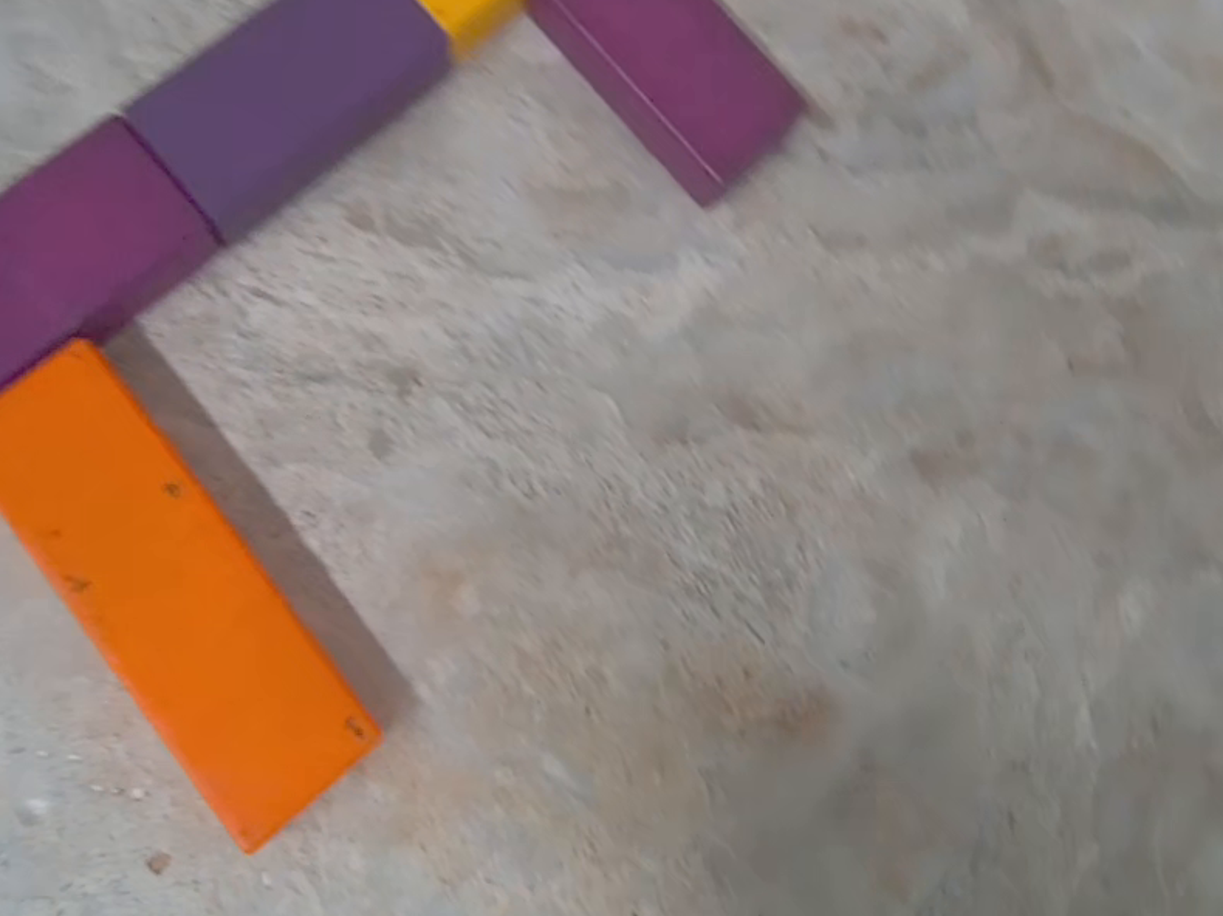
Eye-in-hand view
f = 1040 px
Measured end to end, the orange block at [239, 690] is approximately 91 millimeters.
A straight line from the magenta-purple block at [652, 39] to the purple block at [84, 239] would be 125 millimeters long.
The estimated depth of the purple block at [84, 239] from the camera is 205 millimeters.
